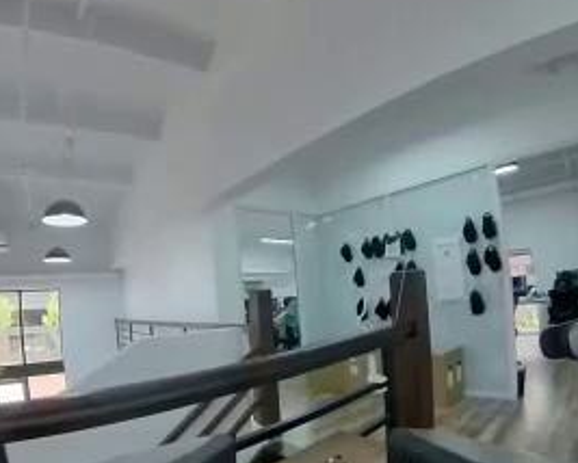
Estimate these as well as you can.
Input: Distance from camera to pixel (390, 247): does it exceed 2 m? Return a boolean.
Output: True
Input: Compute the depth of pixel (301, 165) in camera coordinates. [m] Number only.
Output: 2.50
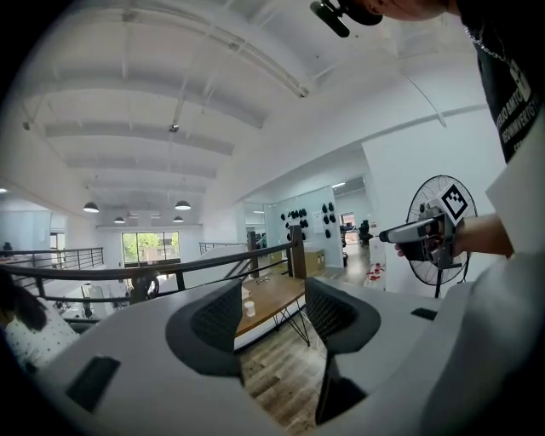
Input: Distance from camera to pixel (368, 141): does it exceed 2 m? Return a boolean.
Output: False
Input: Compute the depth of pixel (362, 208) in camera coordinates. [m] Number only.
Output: 6.02
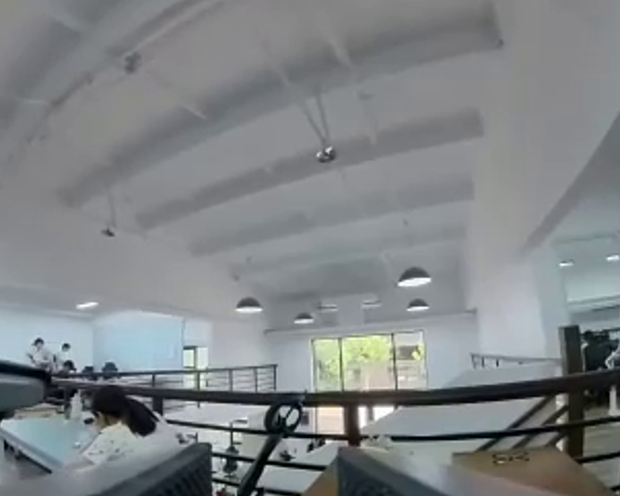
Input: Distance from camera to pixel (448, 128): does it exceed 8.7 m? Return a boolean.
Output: False
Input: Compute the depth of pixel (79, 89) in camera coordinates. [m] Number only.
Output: 2.13
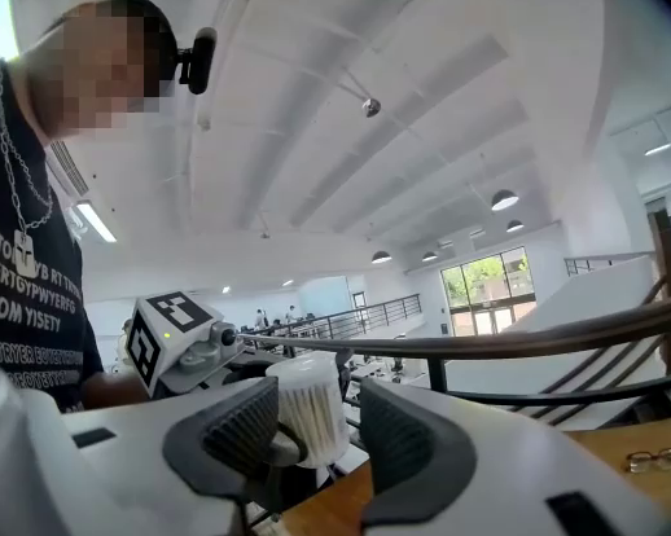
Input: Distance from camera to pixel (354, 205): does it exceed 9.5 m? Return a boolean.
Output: False
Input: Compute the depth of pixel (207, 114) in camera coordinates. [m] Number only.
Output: 1.62
